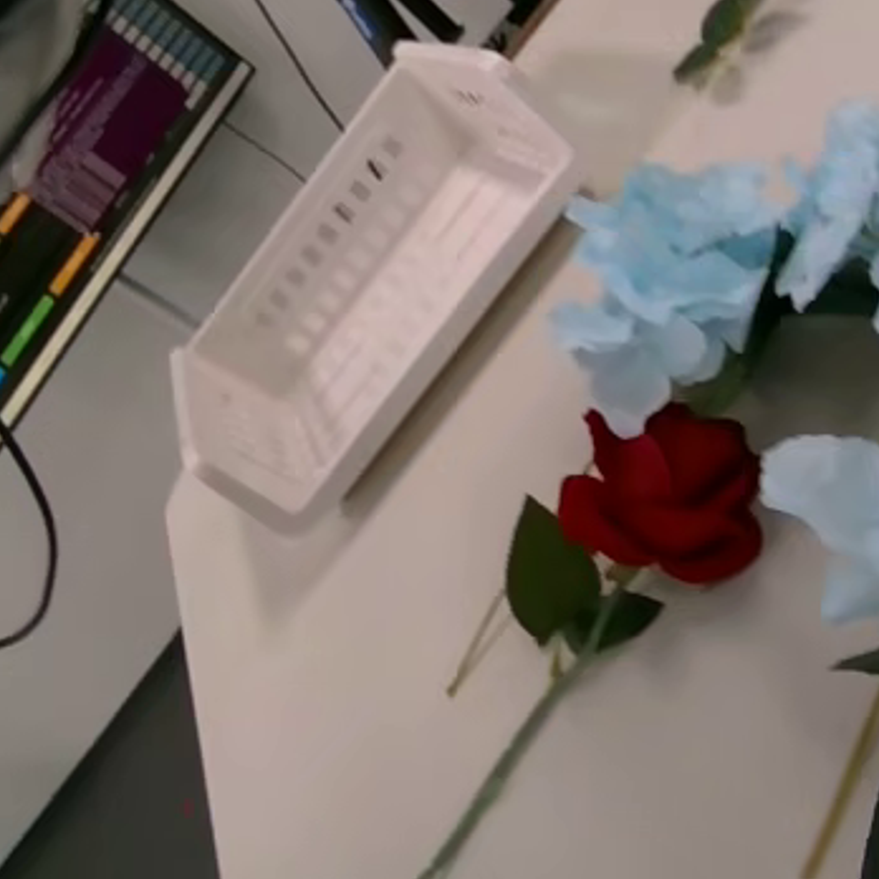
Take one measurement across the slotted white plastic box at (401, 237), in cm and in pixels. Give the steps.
Physical span ≈ 35.8 cm
Endpoints: (218, 489), (519, 77)
Span in pixels = √((519 − 218)² + (489 − 77)²) = 510 px
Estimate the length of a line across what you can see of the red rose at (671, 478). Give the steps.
Physical span ≈ 6.7 cm
Endpoints: (648, 564), (690, 413)
Span in pixels = √((690 − 648)² + (564 − 413)²) = 157 px
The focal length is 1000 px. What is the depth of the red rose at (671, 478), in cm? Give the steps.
Depth = focal length × physical span / span in pixels = 1000 × 6.7 / 157 = 42.7 cm
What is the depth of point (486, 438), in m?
0.65
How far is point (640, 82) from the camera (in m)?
0.76
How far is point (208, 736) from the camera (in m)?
0.72
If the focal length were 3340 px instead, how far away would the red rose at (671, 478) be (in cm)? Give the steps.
Depth = focal length × physical span / span in pixels = 3340 × 6.7 / 157 = 142.5 cm
